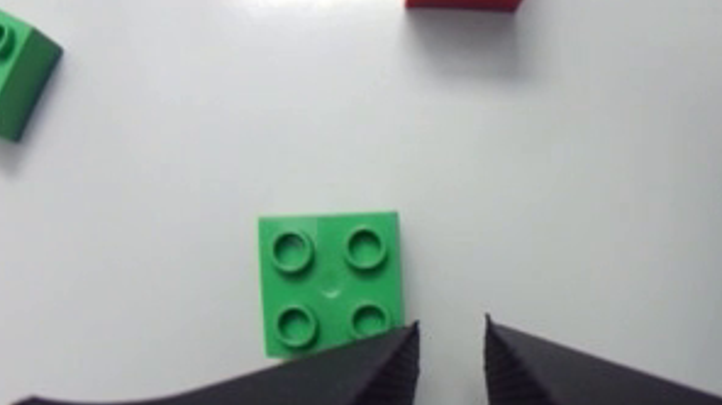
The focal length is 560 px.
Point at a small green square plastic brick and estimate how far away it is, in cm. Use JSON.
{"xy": [330, 257], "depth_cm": 11.9}
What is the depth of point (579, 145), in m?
0.149
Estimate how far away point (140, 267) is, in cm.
12.9
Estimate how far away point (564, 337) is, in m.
0.142
